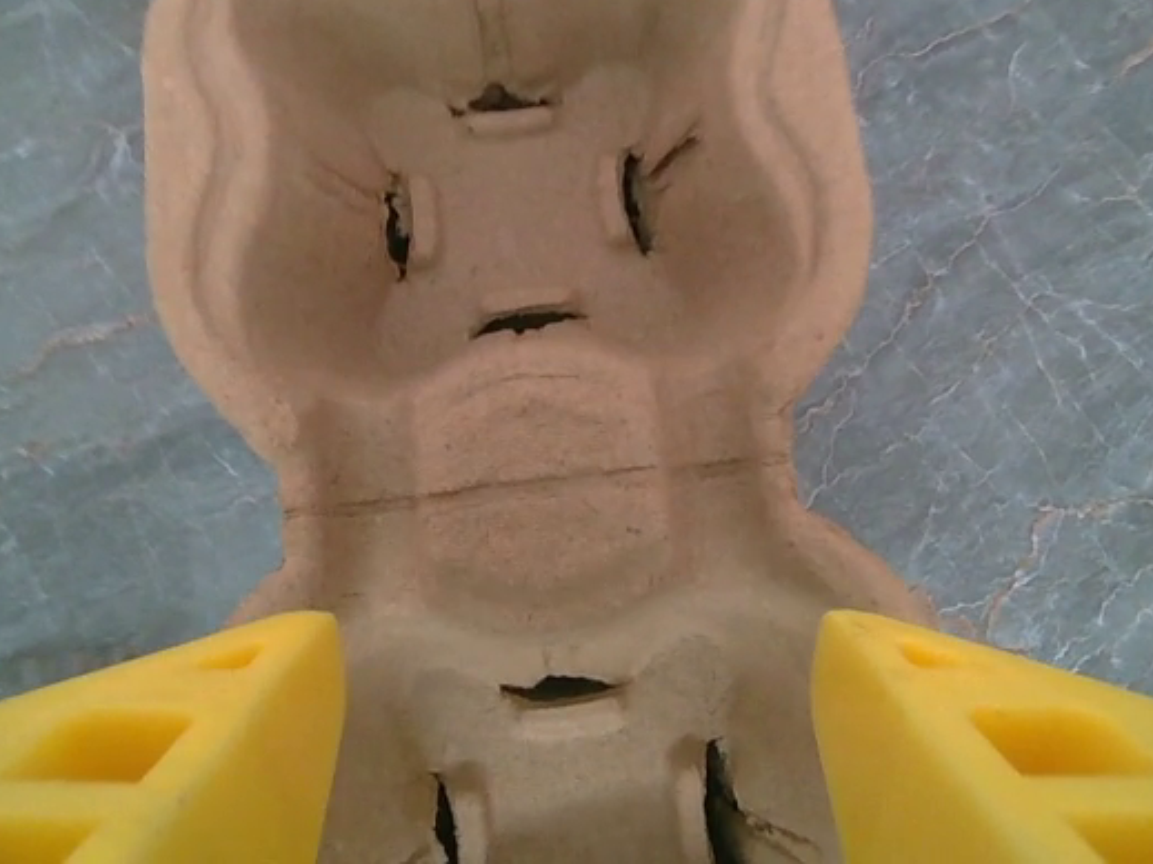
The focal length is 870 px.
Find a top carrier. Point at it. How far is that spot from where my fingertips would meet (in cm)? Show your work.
Where the fingertips would meet: at (578, 650), depth ~ 9.3 cm
Top carrier: at (509, 289), depth ~ 16.4 cm
Forward = object depth - fingertip depth = 16.4 - 9.3 = 7.1 cm
Right of the fingertips ~ -1.3 cm
Down from the fingertips ~ -4.2 cm
Total distance = sqrt(forward**2 + right**2 + down**2) = sqrt(7.1**2 + (-1.3)**2 + (-4.2)**2) = 8.4 cm
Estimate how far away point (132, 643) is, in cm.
20.6
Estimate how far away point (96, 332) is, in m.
0.219
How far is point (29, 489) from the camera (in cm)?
21.2
